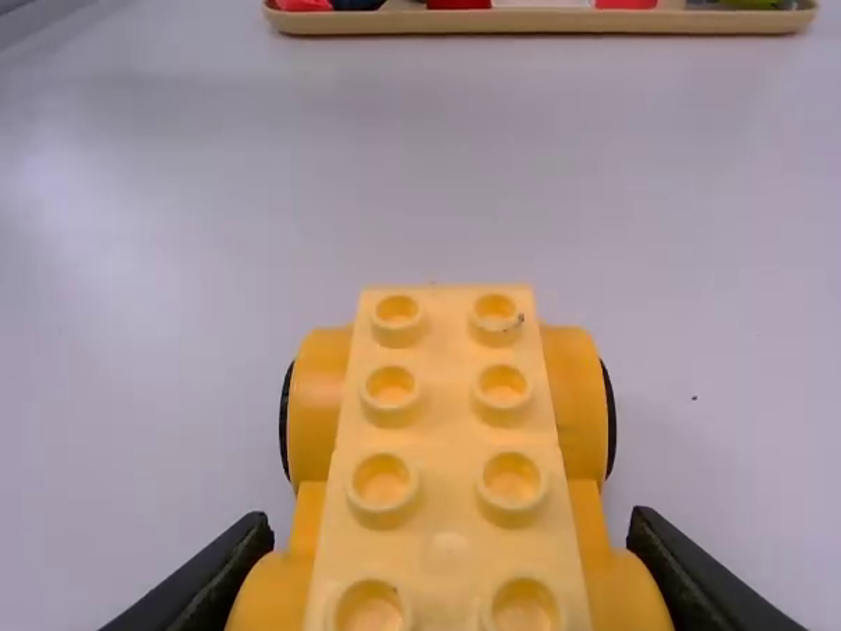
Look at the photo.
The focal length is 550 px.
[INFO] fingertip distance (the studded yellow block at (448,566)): 3 centimeters
